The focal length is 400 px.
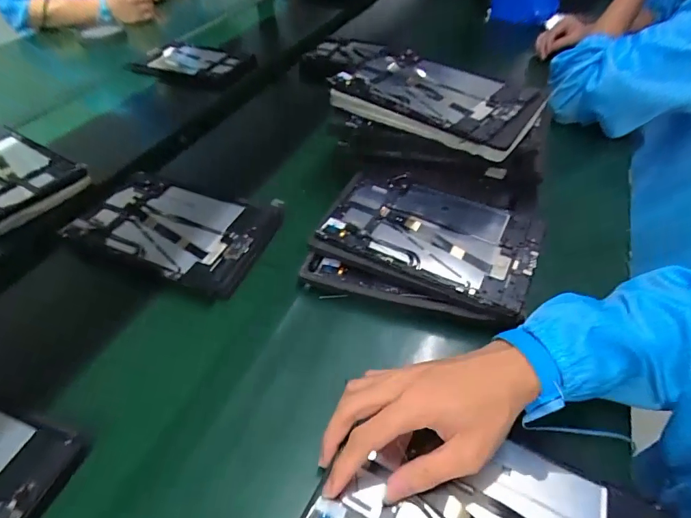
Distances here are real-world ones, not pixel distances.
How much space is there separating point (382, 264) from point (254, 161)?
603 mm

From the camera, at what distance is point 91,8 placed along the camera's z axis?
0.98 meters

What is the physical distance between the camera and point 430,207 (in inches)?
20.09

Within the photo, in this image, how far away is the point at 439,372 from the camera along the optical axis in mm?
318

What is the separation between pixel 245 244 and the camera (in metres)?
0.50

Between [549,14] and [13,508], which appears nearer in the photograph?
[13,508]

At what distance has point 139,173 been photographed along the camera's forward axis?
1.936ft

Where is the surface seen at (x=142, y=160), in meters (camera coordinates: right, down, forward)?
(-0.348, -0.168, 0.690)

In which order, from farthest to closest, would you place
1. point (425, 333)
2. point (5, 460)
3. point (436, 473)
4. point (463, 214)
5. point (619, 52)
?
1. point (619, 52)
2. point (463, 214)
3. point (425, 333)
4. point (5, 460)
5. point (436, 473)

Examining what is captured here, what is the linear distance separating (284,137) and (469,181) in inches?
18.85

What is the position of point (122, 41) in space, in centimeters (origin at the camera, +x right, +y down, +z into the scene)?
(-56.4, -55.1, 102.5)

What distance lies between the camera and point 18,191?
1.894 ft

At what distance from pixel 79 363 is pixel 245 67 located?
65.3cm

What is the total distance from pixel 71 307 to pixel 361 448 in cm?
37.4

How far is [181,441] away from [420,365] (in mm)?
306

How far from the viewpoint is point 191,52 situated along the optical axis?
906 mm

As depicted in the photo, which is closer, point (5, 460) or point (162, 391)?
point (5, 460)

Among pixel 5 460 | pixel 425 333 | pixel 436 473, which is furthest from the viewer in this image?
pixel 425 333

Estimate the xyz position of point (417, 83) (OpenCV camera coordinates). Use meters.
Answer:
(0.095, -0.228, 0.526)

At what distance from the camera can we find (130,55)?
1.07m

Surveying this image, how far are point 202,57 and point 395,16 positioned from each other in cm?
77.2

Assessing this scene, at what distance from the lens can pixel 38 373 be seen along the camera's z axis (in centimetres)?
43.3

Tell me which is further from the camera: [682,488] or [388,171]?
[388,171]
